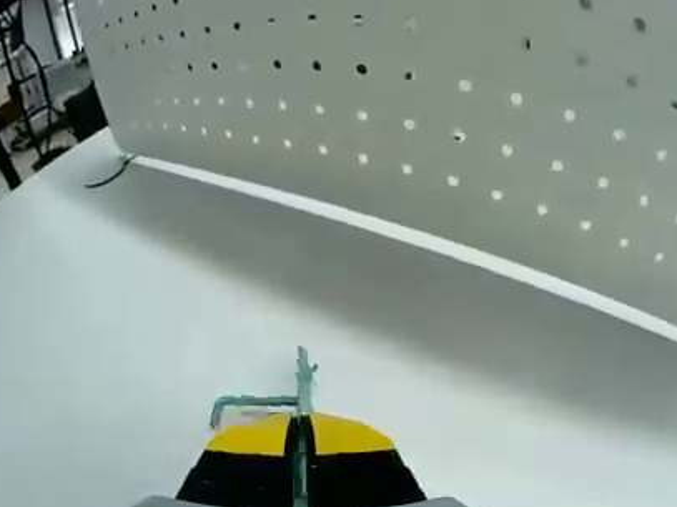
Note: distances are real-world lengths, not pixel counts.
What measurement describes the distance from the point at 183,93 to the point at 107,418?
0.729 ft

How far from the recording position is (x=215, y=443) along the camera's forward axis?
7.8 centimetres

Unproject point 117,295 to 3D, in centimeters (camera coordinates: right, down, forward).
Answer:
(-13.8, 2.7, 18.8)

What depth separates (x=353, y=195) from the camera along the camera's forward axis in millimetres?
215

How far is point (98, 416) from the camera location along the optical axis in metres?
0.130

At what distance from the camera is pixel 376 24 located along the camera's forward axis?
138 millimetres

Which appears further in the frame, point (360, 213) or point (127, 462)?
point (360, 213)

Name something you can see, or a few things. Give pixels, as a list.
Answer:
- thin green wire hook (296, 401)

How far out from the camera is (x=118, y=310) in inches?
7.08

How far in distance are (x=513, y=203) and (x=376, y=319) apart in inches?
3.64

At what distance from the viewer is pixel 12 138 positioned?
2.687 metres

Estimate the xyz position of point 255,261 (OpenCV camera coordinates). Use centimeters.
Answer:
(-5.0, 0.5, 20.7)

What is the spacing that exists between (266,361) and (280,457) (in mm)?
86

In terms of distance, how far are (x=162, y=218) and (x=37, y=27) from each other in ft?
21.207

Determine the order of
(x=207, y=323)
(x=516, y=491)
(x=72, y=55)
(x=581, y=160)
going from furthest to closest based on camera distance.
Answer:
(x=72, y=55)
(x=207, y=323)
(x=581, y=160)
(x=516, y=491)

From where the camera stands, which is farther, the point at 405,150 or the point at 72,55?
the point at 72,55

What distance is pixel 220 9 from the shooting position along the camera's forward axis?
163mm

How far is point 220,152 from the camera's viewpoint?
24.8cm
